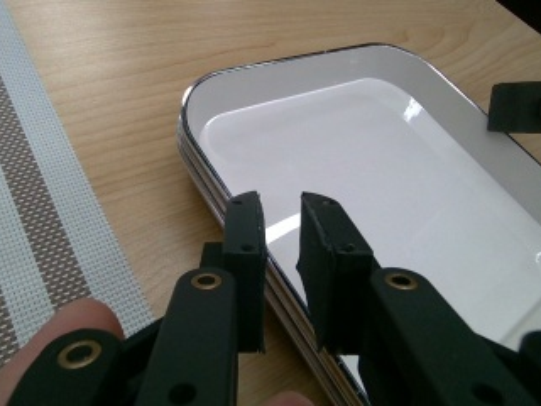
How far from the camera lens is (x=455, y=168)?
0.665ft

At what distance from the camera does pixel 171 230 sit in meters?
0.137

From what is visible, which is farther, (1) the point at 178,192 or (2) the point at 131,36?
(2) the point at 131,36

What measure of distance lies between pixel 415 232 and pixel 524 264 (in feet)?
0.189

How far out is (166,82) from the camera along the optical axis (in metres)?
0.182

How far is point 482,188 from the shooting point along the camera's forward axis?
20.1 centimetres

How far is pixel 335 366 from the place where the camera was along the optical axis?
0.093m

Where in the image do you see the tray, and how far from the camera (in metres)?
[399, 161], 0.194 metres

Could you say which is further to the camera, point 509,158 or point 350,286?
point 509,158

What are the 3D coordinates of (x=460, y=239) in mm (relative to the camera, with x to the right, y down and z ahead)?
(89, 17, 178)

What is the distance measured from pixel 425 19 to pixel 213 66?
0.229 meters

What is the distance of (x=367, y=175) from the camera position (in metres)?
0.183

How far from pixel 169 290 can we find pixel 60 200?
5.3 cm

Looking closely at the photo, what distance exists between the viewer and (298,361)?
0.413 feet

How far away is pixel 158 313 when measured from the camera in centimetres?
11.9

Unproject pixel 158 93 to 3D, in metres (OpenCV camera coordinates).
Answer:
(-0.055, -0.053, 0.176)

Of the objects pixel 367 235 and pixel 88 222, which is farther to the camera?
pixel 367 235

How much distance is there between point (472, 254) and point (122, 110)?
0.572ft
